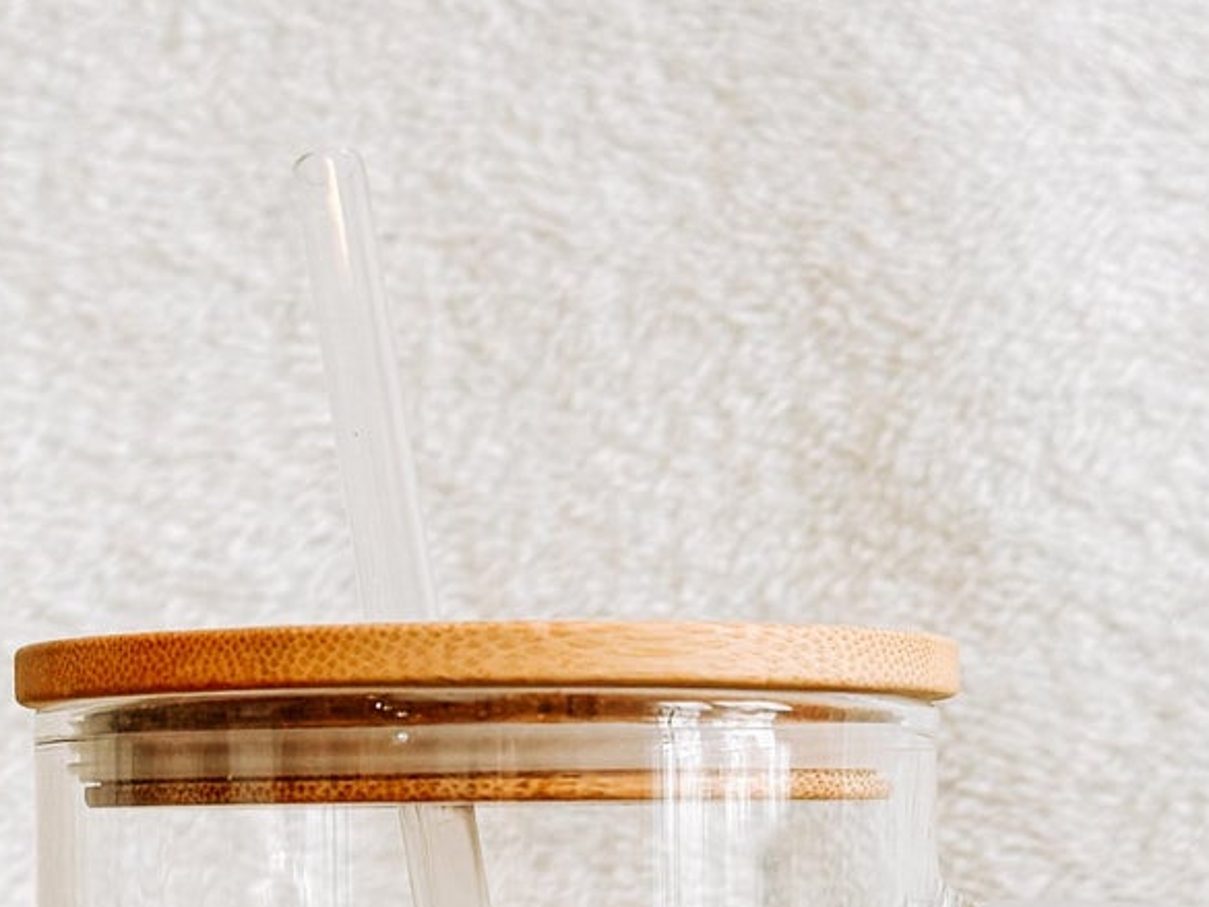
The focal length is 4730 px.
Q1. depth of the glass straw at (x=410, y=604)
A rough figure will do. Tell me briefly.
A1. It's roughly 444 mm from the lens.

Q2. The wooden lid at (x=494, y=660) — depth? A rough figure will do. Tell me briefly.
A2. It's about 410 mm away.

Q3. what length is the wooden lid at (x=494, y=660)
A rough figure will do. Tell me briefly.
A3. 82 mm or so.

